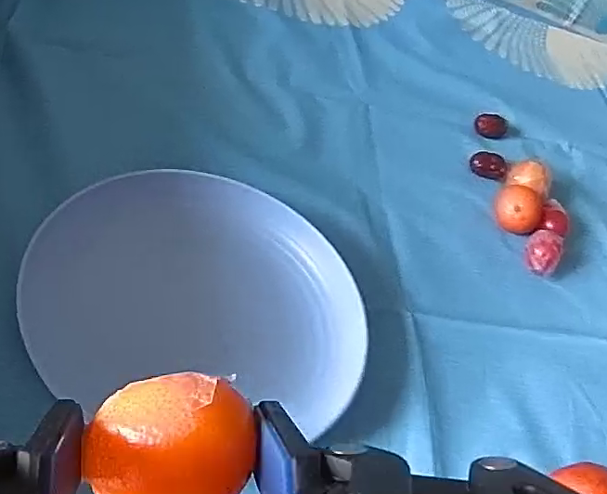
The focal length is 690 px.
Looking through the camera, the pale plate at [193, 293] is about 395 mm away.
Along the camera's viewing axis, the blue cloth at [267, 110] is 536 mm out.
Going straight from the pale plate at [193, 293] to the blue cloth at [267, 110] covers 198 mm.
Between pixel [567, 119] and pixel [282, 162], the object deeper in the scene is pixel [567, 119].
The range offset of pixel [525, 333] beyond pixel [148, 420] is 344 mm.
